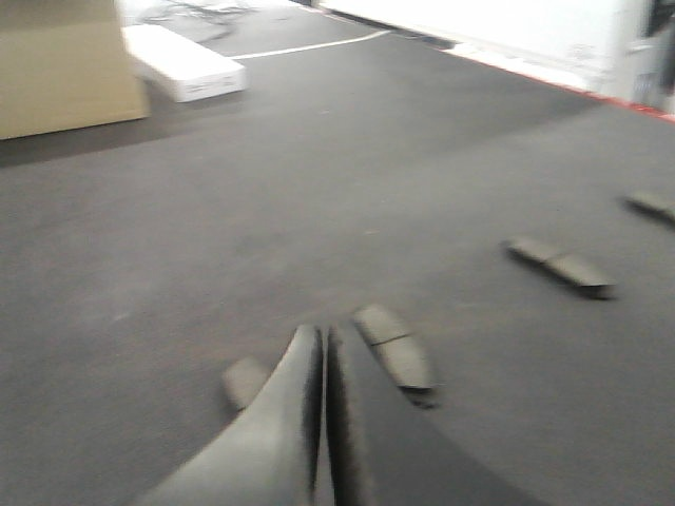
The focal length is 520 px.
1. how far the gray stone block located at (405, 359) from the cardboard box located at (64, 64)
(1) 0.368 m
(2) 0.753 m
(2) 0.753 m
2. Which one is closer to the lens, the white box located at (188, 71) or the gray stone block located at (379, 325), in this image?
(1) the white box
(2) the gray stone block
(2) the gray stone block
